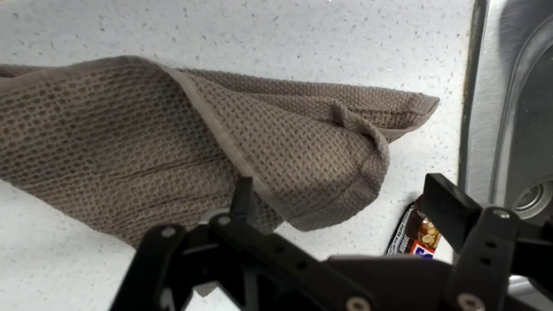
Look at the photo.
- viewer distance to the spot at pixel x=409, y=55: 8.6 inches
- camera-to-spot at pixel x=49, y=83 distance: 7.0 inches
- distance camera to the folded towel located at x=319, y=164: 7.6 inches
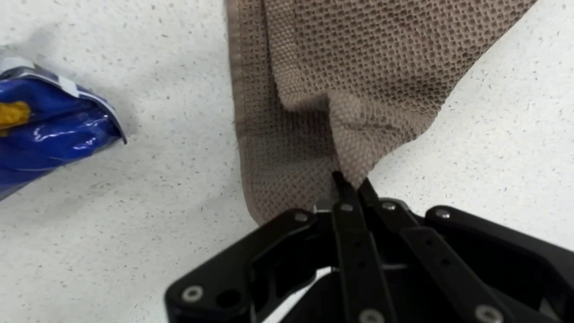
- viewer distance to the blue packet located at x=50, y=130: 6.9 inches
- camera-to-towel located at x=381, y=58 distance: 7.7 inches
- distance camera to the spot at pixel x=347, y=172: 6.0 inches
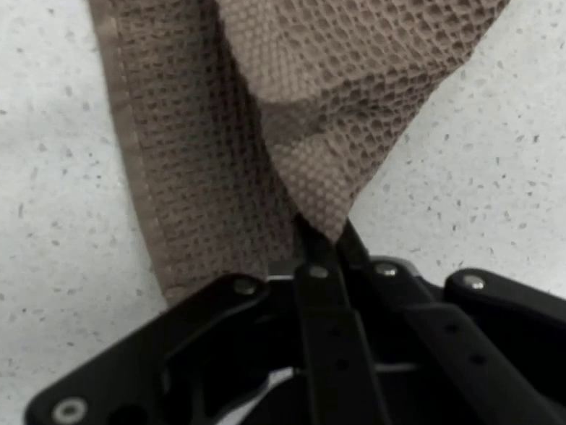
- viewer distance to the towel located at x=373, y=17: 6.3 inches
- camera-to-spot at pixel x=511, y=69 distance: 7.7 inches
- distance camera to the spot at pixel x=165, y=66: 6.5 inches
